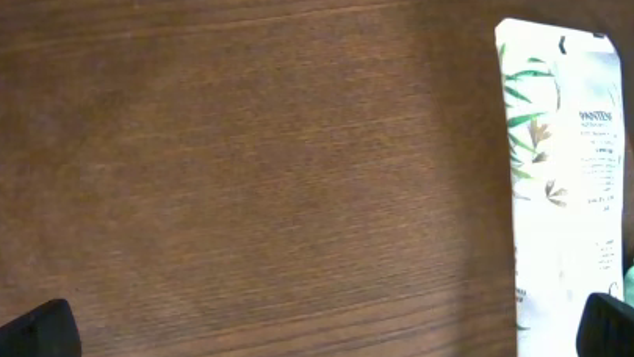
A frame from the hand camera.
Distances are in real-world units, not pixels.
Input: Estimate the distance that separates the spot at pixel (543, 256) and the spot at pixel (260, 317).
Output: approx. 12.7 cm
Input: From this vantage point, how far off is the spot at pixel (207, 232)?
Output: approx. 24.1 cm
Input: distance between the spot at pixel (207, 232) and the spot at pixel (381, 180)?
Output: approx. 8.5 cm
Input: What's the distance from my viewpoint to the spot at pixel (490, 75)?
Output: approx. 23.3 cm
Input: How much more remote from the camera is the spot at pixel (351, 32) than the spot at pixel (543, 256)?
Output: approx. 3.4 cm
Input: How far back from the lens is the spot at pixel (260, 317)?
Output: approx. 24.0 cm
